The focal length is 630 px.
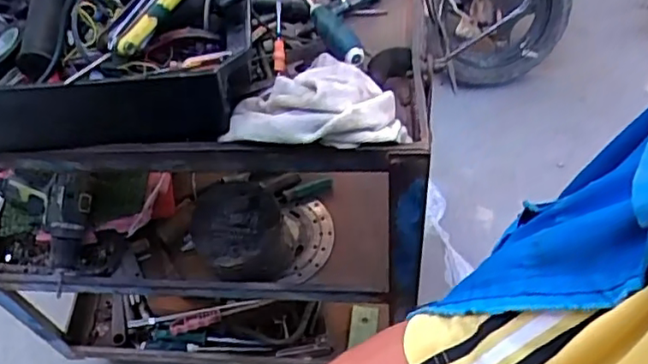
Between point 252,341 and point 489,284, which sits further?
point 252,341

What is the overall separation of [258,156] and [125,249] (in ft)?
1.294

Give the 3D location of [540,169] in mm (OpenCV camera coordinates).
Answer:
(521, -30, 1544)

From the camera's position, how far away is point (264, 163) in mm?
607

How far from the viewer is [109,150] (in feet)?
1.998

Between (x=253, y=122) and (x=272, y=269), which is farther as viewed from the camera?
(x=272, y=269)

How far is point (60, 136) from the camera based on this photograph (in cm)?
59.3

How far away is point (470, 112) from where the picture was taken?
1451 mm

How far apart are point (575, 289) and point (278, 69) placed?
45.5 centimetres

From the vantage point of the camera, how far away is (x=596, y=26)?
1576 millimetres

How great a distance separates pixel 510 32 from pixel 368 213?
788mm

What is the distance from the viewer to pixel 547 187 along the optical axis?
1539 millimetres

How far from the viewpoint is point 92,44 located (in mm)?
602

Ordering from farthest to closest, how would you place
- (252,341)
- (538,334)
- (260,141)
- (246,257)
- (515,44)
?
1. (515,44)
2. (252,341)
3. (246,257)
4. (260,141)
5. (538,334)

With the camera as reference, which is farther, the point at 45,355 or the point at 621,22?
the point at 621,22

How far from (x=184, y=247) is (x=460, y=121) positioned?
755 millimetres

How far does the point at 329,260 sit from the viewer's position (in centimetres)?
89.1

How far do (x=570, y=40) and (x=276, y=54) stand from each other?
1.087 metres

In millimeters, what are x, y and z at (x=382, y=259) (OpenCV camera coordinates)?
(78, 104, 848)

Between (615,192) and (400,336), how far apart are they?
0.152 metres

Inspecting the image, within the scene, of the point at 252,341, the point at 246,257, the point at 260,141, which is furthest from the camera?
the point at 252,341

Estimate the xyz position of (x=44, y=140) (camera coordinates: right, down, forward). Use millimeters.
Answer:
(-268, -39, 596)

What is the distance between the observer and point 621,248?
289 millimetres
